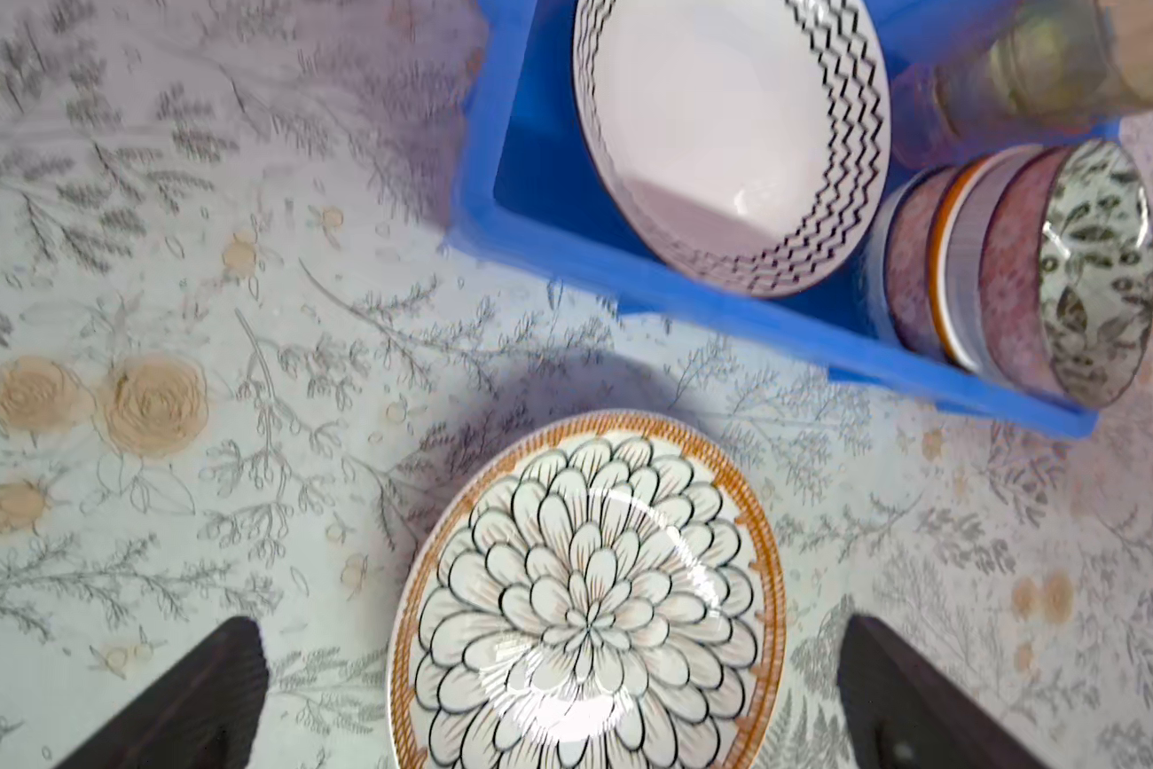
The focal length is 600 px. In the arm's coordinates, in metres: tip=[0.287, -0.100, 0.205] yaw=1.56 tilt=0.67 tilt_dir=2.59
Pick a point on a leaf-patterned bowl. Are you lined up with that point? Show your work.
Leaf-patterned bowl: at (590, 635)
Where the gripper would land if lowered vertically: (387, 468)
Offset right in the image: about 0.099 m
Offset up in the image: about -0.082 m
Image right, in the arm's axes = (cos(yaw), sin(yaw)) = (cos(1.56), sin(1.56)) = (0.011, 1.000)
Image up, in the arm's axes = (-sin(yaw), cos(yaw)) = (-1.000, 0.011)
Move = offset right * image right + offset up * image up = 0.099 * (0.011, 1.000) + (-0.082) * (-1.000, 0.011) = (0.083, 0.098) m
New position = tip + move = (0.287, -0.100) + (0.083, 0.098) = (0.370, -0.002) m
Length of the move = sqrt(0.083^2 + 0.098^2) = 0.128 m
Lined up (within 0.02 m)? 0.128 >= 0.02, so no
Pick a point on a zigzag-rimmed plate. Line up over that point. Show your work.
Zigzag-rimmed plate: at (732, 85)
Where the gripper would land if lowered vertically: (387, 468)
Offset right in the image: about 0.189 m
Offset up in the image: about 0.198 m
Image right, in the arm's axes = (cos(yaw), sin(yaw)) = (cos(1.56), sin(1.56)) = (0.011, 1.000)
Image up, in the arm's axes = (-sin(yaw), cos(yaw)) = (-1.000, 0.011)
Move = offset right * image right + offset up * image up = 0.189 * (0.011, 1.000) + 0.198 * (-1.000, 0.011) = (-0.196, 0.191) m
New position = tip + move = (0.287, -0.100) + (-0.196, 0.191) = (0.091, 0.091) m
Length of the move = sqrt((-0.196)^2 + 0.191^2) = 0.274 m
Lined up before moving (within 0.02 m)? 0.274 >= 0.02, so no
